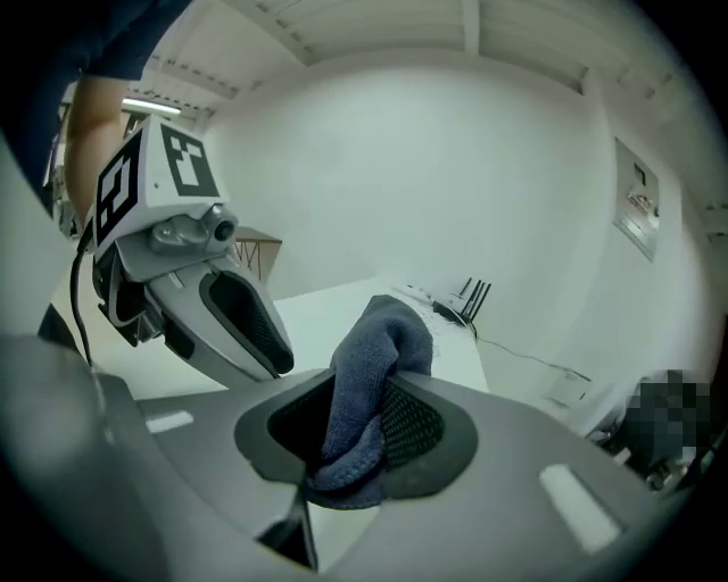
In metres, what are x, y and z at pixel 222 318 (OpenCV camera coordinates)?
(-0.092, 0.022, 0.095)

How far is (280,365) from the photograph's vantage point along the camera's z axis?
0.426 feet

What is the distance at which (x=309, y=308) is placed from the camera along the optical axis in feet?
1.559

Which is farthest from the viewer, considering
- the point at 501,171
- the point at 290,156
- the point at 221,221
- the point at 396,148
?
the point at 290,156

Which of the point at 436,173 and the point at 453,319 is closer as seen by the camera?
the point at 453,319

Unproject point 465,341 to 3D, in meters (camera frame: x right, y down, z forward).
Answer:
(0.392, 0.211, 0.575)

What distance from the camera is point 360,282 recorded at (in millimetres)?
860

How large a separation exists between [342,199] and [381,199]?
0.931ft

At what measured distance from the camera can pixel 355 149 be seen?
102.3 centimetres

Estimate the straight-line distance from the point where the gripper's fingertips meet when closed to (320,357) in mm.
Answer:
238

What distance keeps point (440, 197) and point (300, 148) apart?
1.226 meters

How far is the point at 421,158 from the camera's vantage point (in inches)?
34.16

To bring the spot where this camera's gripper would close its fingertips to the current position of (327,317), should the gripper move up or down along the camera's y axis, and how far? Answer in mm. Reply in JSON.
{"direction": "down", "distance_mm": 35}

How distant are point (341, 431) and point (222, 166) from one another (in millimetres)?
3064

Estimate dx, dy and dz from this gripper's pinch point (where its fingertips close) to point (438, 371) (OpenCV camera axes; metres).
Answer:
(0.196, 0.158, 0.272)

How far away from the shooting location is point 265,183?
1409 millimetres

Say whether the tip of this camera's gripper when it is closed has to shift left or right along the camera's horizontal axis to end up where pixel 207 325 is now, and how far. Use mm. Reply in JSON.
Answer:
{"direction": "left", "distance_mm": 85}

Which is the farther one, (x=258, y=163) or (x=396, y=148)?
(x=258, y=163)

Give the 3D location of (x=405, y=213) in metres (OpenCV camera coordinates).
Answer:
(0.262, -0.436, 0.973)

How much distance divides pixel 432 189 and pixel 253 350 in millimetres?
1096

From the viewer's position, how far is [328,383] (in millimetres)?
91

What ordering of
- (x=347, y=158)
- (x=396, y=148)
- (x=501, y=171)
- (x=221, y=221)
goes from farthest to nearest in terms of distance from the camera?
(x=347, y=158)
(x=396, y=148)
(x=501, y=171)
(x=221, y=221)

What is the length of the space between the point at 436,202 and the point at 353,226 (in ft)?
1.793

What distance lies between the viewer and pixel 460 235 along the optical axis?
86.4cm

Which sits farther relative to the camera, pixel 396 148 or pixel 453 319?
pixel 396 148

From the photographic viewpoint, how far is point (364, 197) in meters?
1.061

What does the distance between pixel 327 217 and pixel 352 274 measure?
0.460 metres
